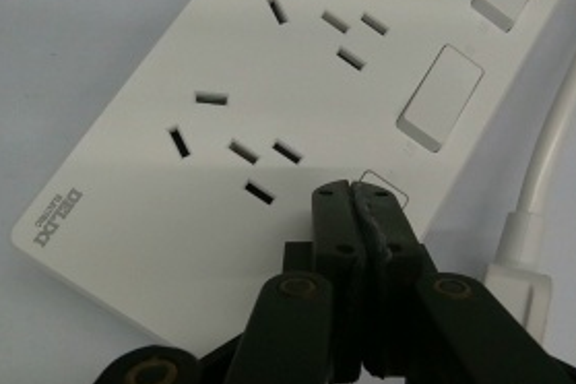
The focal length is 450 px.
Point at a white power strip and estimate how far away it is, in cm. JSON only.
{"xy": [323, 77], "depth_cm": 11.7}
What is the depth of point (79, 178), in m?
0.10
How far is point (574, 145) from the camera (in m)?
0.15
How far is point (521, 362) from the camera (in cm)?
5.9
